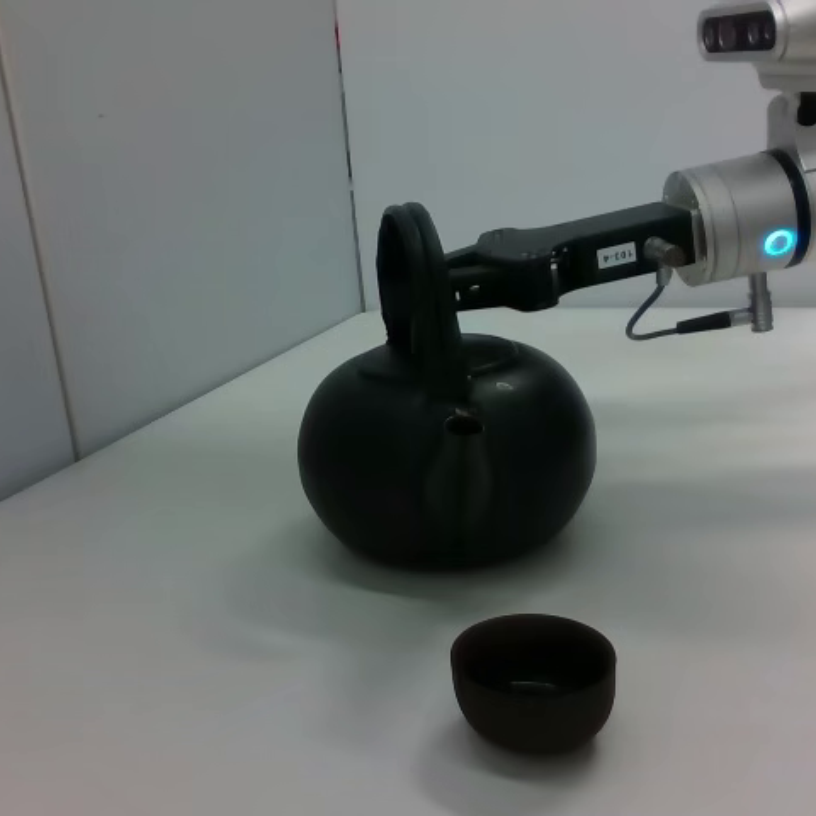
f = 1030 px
Prompt: Looking at the picture, what's the actual width of the small cup? Reply in plain English.
Response: roughly 4.7 cm

Prompt: Please tell me the depth of the small cup as seen from the camera. Reply in plain English.
Response: 35.1 cm or so.

